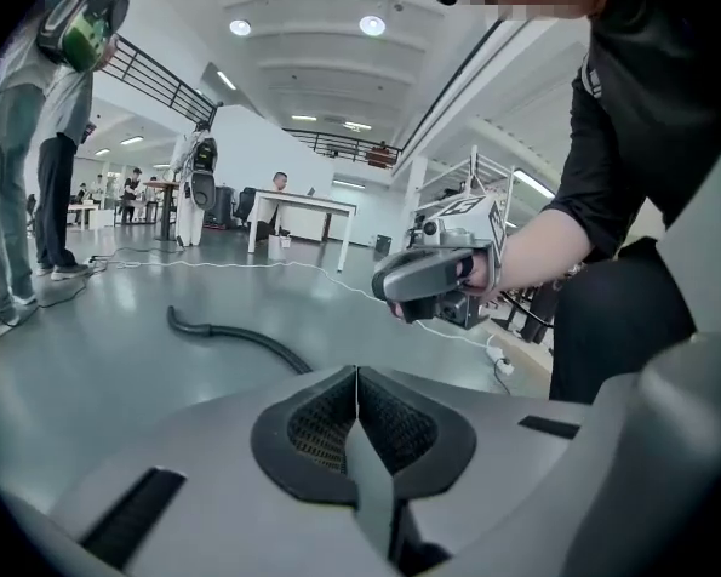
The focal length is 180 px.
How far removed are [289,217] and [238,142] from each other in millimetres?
2643

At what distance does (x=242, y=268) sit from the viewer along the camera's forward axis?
1.36m

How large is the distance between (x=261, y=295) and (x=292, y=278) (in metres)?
0.47

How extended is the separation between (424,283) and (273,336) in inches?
26.28

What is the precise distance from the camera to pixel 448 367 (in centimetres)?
69.6

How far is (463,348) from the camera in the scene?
87.1 centimetres

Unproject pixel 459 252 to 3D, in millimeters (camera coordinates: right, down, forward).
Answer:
(106, -37, 179)

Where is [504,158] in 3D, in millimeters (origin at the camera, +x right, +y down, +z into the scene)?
(2734, -2401, 2447)

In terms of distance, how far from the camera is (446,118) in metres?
1.92

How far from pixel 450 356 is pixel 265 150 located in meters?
5.59

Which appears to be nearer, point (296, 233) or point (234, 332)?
point (234, 332)

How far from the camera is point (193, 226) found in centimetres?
166.4

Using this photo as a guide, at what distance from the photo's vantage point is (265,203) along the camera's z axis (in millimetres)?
2170

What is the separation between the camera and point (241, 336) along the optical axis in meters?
0.59

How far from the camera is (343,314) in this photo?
1.00m

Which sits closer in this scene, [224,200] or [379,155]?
[224,200]

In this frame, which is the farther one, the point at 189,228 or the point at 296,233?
the point at 296,233
